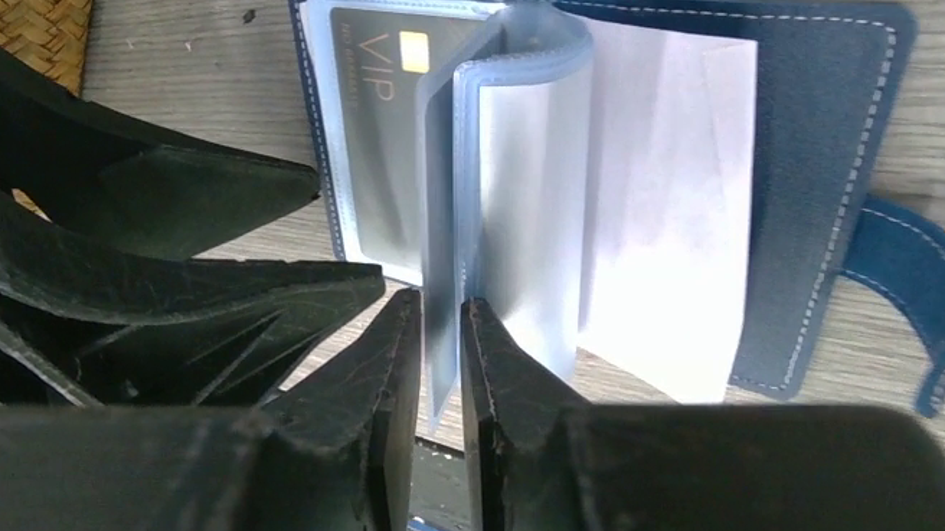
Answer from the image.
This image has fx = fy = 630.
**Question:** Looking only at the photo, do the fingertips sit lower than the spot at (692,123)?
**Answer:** Yes.

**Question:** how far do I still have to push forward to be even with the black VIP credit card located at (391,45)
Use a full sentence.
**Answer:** The approach depth from the fingertips to the black VIP credit card located at (391,45) is about 69 mm.

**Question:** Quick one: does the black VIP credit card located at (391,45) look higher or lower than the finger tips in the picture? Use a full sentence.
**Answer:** In the picture, the black VIP credit card located at (391,45) appears higher than the finger tips.

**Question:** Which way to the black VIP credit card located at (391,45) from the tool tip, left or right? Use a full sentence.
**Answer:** The black VIP credit card located at (391,45) is positioned to the gripper's left.

